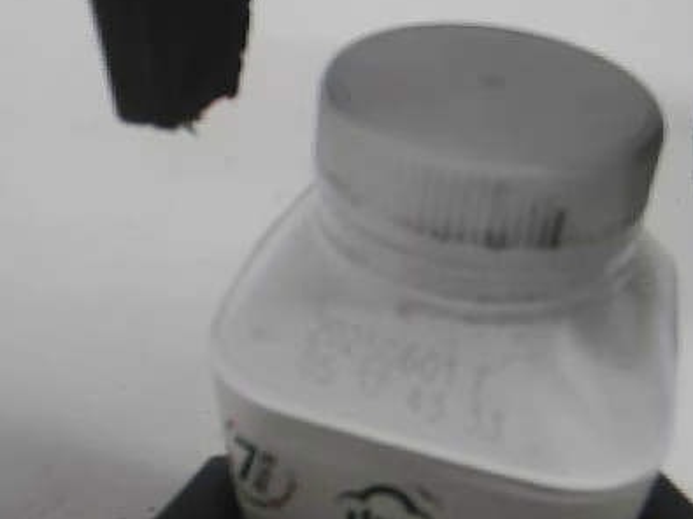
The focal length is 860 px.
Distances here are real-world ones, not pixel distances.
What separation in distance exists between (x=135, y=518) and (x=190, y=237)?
0.11 metres

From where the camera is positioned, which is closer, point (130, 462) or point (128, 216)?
point (130, 462)

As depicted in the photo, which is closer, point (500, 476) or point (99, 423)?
point (500, 476)

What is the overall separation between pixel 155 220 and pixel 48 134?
77 millimetres

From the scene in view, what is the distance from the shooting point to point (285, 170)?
0.32m

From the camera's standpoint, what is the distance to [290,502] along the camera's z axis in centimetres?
9.0

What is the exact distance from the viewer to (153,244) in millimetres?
276

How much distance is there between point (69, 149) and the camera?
1.073 feet

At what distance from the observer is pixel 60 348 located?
0.768ft

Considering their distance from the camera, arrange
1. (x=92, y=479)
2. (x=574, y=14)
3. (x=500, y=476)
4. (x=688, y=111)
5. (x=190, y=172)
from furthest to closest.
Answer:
(x=574, y=14) → (x=688, y=111) → (x=190, y=172) → (x=92, y=479) → (x=500, y=476)

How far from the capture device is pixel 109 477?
0.20m

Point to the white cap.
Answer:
[492,141]

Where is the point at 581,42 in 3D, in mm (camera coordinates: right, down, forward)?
(122, -112, 442)

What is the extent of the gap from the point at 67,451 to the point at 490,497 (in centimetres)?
14.6

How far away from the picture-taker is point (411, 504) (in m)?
0.09

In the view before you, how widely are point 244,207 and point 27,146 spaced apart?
9.1 centimetres

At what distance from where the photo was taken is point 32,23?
1.420 ft

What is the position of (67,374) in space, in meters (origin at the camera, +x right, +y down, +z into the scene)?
(-0.070, 0.029, 0.226)
